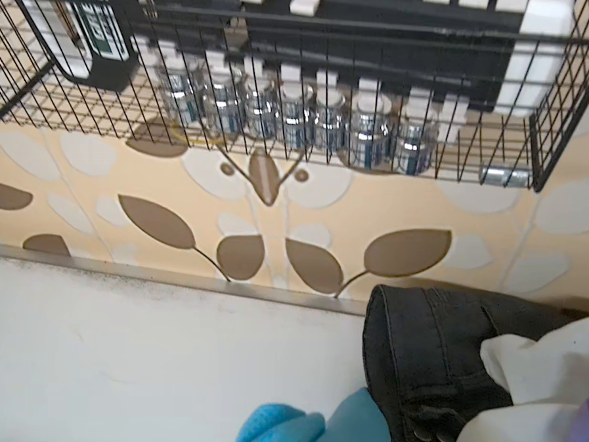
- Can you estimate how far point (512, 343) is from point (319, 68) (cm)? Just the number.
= 32.4
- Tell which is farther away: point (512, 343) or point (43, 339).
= point (43, 339)
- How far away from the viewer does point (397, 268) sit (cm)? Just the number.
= 54.8
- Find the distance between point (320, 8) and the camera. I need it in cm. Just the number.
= 21.7
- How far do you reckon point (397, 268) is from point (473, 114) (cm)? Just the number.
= 33.8
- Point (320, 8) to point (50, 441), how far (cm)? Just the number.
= 51.3
